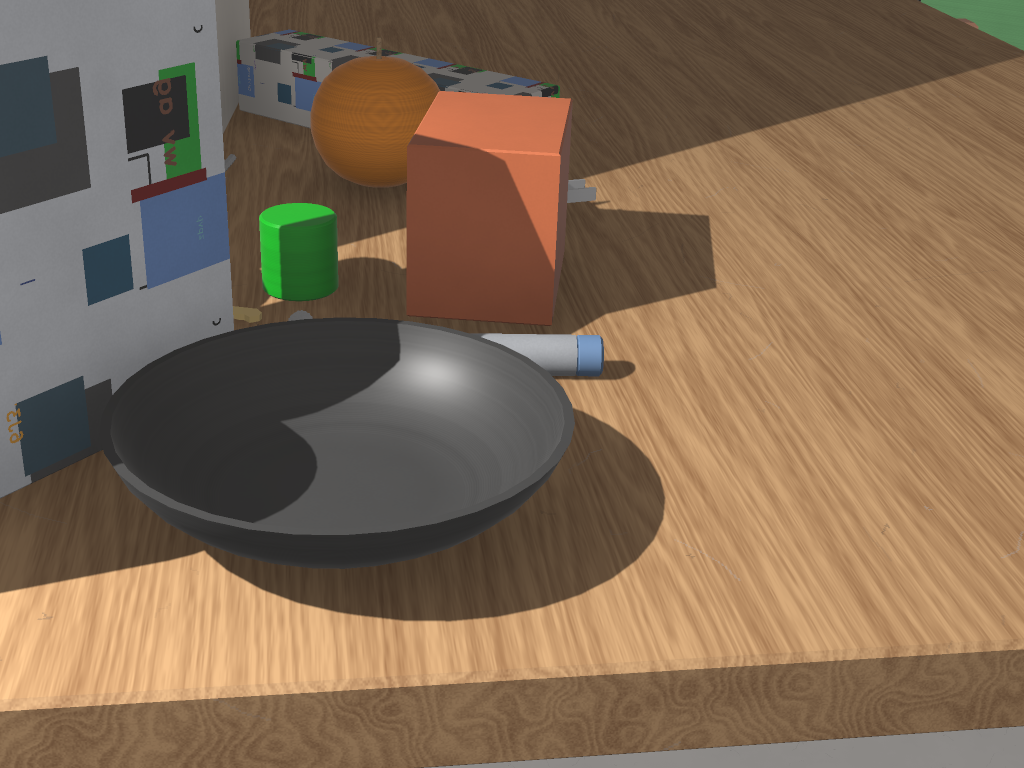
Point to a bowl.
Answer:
[337, 439]

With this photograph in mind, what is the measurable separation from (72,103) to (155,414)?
9.4cm

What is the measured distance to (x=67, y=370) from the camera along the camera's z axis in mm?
416

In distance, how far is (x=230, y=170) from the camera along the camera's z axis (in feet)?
2.31

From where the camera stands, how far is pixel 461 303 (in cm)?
53.8

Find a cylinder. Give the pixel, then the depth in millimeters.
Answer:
(299, 251), 542 millimeters

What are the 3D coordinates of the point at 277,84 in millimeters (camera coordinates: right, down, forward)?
(-133, -170, 782)

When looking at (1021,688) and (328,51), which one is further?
(328,51)

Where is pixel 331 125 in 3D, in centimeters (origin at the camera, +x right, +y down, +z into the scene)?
(-8.6, -12.3, 65.5)

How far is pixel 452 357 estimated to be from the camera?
1.485 ft

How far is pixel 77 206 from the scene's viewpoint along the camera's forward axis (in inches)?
15.81

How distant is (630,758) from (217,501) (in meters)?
1.00

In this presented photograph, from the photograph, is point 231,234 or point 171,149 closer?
point 171,149

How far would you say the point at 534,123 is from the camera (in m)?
0.55

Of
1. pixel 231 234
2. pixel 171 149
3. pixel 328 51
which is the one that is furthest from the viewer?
pixel 328 51

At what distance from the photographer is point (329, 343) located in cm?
45.8

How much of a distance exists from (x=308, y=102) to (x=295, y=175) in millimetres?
89

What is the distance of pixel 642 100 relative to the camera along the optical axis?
86.3 cm

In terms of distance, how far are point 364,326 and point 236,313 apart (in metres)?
0.09
